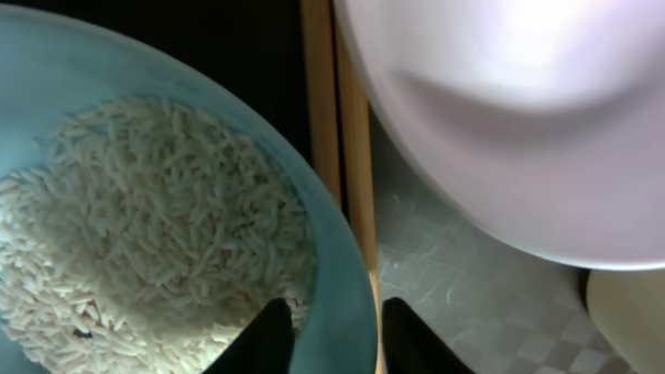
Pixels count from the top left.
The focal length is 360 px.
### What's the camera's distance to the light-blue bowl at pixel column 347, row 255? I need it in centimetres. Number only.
10

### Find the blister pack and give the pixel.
no blister pack visible

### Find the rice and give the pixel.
column 143, row 233

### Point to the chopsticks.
column 357, row 156

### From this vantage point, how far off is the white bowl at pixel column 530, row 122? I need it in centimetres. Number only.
11

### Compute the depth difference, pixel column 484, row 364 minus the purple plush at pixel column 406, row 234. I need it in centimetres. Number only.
not visible

